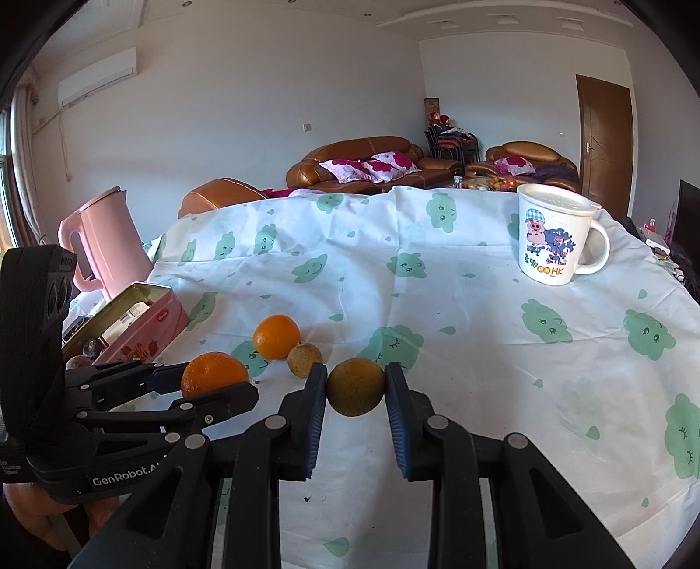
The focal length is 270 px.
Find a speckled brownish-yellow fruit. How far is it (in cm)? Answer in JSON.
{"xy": [355, 382], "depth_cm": 11.0}
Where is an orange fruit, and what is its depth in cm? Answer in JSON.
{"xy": [215, 370], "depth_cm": 14.4}
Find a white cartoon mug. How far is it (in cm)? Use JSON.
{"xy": [558, 220], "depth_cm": 20.1}
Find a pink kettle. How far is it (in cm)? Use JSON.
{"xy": [125, 258], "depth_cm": 39.4}
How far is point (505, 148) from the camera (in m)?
2.900
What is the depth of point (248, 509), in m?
0.042
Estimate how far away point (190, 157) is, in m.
1.862
